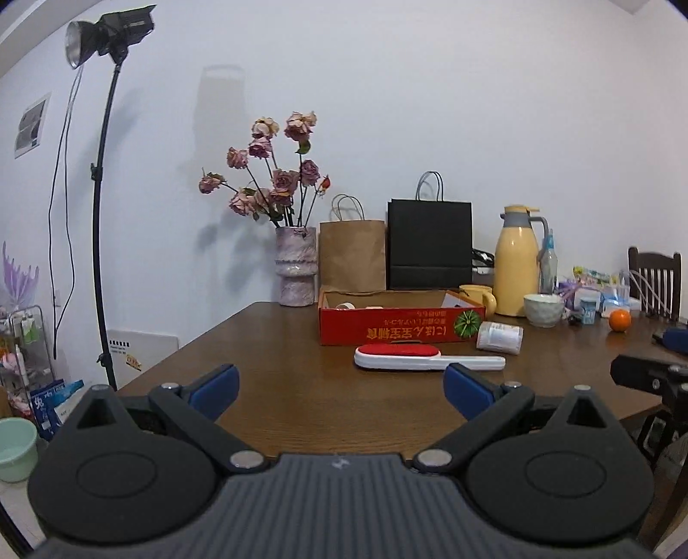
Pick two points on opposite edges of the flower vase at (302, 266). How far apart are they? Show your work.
Actual size ~ 12.3 cm
Opposite edges: (276, 266), (317, 266)
Size in the image = 317 - 276 = 41 px
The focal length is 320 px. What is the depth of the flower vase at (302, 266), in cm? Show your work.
Distance = focal length * actual size / size in the image = 320 * 12.3 / 41 = 96.0 cm
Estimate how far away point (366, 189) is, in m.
1.019
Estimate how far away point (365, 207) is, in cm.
102.7
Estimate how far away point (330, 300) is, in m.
0.807
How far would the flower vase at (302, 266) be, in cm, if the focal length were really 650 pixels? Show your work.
Distance = focal length * actual size / size in the image = 650 * 12.3 / 41 = 195.0 cm
